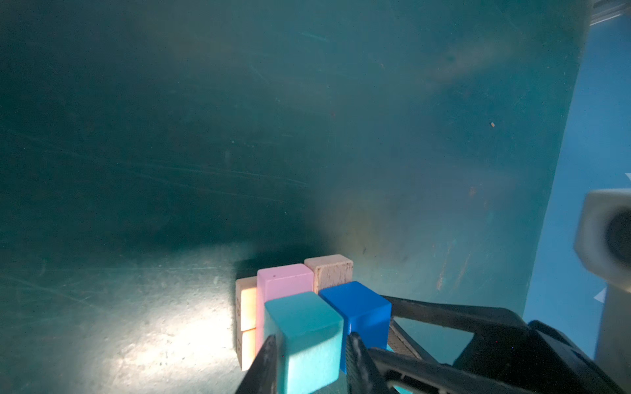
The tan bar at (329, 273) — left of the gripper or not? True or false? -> false
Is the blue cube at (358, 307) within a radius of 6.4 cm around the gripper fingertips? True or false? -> true
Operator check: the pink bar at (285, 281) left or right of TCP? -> left
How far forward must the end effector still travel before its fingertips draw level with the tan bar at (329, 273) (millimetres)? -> 42 mm
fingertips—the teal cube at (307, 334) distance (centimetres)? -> 0.3 cm
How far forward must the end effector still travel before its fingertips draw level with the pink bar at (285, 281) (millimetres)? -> 29 mm
